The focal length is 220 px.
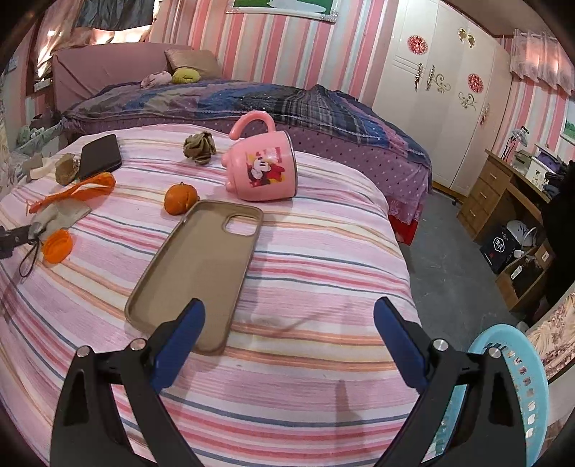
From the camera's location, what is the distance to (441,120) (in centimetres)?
159.8

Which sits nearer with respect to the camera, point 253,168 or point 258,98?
point 253,168

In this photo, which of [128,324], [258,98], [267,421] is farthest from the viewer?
[258,98]

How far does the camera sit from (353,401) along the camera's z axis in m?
0.105

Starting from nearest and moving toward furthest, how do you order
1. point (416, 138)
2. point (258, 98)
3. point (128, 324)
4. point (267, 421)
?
point (267, 421) < point (128, 324) < point (258, 98) < point (416, 138)

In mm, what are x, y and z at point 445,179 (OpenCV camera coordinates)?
(1755, -626, 1968)

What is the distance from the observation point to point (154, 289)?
0.138 m

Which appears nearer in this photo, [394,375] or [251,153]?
[394,375]

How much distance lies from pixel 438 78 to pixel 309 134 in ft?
6.241

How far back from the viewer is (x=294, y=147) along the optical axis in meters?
0.754

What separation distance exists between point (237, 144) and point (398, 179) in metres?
0.709

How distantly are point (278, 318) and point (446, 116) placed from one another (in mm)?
2472

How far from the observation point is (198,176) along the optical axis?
26.3cm

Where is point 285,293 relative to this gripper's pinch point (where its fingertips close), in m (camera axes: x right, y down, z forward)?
(-0.003, 0.006, 0.029)

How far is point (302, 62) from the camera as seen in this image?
77.99 inches

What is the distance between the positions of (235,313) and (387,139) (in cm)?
81.3

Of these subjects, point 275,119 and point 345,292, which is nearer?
point 345,292

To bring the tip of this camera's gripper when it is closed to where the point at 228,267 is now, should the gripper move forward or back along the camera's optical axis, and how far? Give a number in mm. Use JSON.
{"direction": "forward", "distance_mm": 38}

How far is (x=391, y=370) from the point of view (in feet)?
0.400

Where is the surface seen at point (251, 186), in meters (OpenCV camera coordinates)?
(-0.037, -0.049, 0.217)

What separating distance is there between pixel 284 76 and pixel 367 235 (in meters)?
2.665

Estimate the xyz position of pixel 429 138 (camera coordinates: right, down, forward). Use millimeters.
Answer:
(1433, -986, 1751)

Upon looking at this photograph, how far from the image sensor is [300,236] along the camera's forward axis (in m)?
0.206

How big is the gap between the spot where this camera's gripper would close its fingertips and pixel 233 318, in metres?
0.043

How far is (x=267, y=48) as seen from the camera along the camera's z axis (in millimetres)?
1901

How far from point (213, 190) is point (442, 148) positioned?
2.443m

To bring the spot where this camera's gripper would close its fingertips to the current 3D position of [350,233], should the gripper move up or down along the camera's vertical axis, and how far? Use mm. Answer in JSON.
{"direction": "up", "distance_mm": 39}
